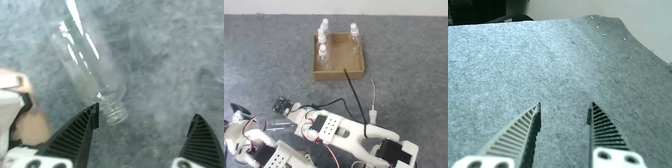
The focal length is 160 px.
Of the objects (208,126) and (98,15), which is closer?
(208,126)

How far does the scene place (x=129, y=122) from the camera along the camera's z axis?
155 mm

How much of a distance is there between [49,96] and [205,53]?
0.524ft

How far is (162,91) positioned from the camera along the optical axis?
6.15 inches

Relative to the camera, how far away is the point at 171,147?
155 mm

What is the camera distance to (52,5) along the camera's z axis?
15.6cm

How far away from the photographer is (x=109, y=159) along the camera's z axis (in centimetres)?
15.4

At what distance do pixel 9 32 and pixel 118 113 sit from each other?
0.437 ft

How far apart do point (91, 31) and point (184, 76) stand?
102mm

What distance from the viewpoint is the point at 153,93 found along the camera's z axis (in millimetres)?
156

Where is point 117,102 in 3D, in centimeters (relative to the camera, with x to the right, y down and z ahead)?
(0.2, 1.8, 15.5)

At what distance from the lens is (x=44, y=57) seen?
0.509 ft

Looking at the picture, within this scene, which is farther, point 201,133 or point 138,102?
point 138,102

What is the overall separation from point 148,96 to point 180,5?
97 mm

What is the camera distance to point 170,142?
155 millimetres

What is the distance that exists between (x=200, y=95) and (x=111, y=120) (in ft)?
0.296

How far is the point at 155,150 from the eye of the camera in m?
0.155

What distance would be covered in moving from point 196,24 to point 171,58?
4.3cm

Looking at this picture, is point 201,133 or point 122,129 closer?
point 201,133

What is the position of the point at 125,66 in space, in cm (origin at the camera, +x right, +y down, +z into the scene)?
(1.0, -1.8, 15.6)

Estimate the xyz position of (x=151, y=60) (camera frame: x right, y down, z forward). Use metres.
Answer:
(0.036, -0.024, 0.157)
